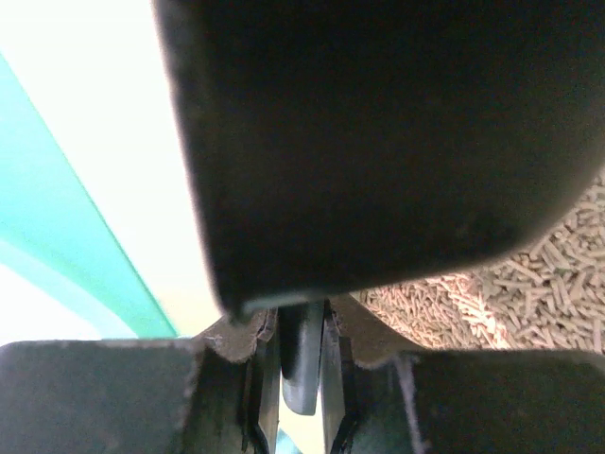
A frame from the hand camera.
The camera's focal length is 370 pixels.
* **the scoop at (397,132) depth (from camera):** 4.8 cm
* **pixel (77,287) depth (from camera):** 18.0 cm
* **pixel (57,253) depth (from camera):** 17.1 cm
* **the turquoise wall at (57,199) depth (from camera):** 16.6 cm
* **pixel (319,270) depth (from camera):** 6.0 cm
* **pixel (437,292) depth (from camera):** 14.1 cm
